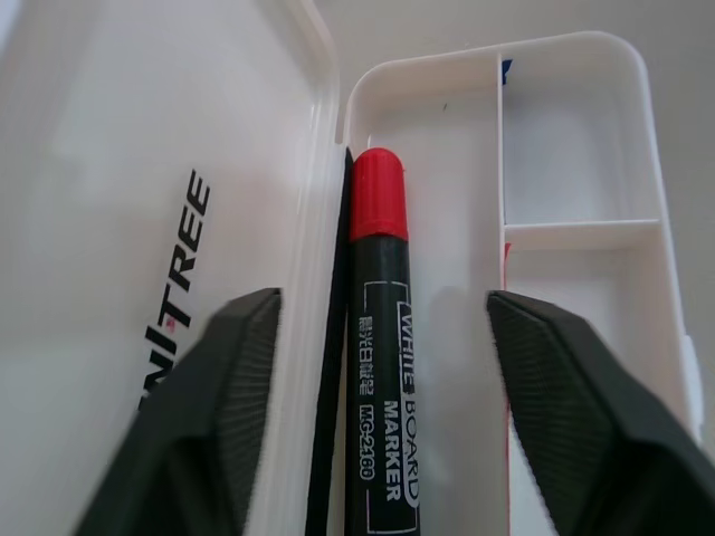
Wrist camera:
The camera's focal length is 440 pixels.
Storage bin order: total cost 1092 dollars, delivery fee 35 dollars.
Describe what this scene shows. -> Two dark gripper fingers are positioned over an open white plastic container with divided compartments. A whiteboard marker with a black body and a red cap lies lengthwise inside it. Black lettering is printed on the white panel to the left.
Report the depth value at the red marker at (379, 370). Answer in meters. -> 0.121 m
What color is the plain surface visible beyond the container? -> Light grey
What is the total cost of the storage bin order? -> 1092 dollars
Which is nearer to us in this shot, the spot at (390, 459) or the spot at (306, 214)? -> the spot at (390, 459)
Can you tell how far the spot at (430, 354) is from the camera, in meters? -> 0.130 m
